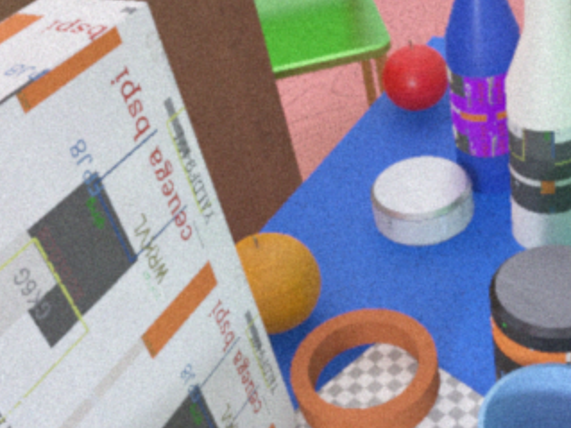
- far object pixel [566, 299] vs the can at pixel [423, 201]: the can at pixel [423, 201]
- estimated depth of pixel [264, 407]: 19.0in
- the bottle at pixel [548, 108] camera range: 20.3in
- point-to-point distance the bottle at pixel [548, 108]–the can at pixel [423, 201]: 5.6in
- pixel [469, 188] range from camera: 24.8in
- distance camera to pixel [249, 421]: 18.6in
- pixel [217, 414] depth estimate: 17.4in
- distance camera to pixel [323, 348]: 21.6in
